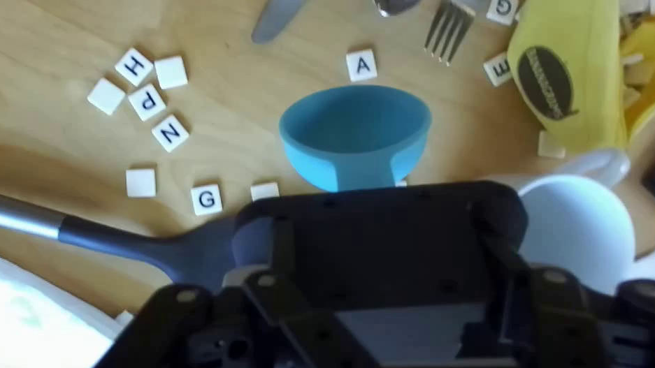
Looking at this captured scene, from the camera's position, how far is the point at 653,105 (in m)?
0.349

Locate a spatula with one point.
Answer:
[145, 246]

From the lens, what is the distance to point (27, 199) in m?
0.331

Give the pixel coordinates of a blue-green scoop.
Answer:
(357, 121)

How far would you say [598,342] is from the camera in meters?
0.096

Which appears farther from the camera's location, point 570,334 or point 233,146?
point 233,146

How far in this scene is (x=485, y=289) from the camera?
0.143 meters

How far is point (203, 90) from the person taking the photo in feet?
1.137

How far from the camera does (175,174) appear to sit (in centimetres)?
34.5

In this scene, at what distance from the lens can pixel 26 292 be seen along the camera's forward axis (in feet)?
1.025

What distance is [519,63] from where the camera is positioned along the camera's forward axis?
364 mm

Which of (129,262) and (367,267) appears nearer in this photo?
(367,267)

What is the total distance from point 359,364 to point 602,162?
29.6 centimetres

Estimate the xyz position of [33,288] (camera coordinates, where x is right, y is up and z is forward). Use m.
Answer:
(-0.188, -0.067, 0.314)

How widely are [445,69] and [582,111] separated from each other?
9.2 centimetres

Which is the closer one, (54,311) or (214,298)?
(214,298)

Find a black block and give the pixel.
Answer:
(382, 239)

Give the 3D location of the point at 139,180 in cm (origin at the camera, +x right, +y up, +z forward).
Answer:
(-12.8, 0.2, 34.0)

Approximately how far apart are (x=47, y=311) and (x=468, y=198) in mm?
275

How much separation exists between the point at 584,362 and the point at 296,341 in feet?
0.162
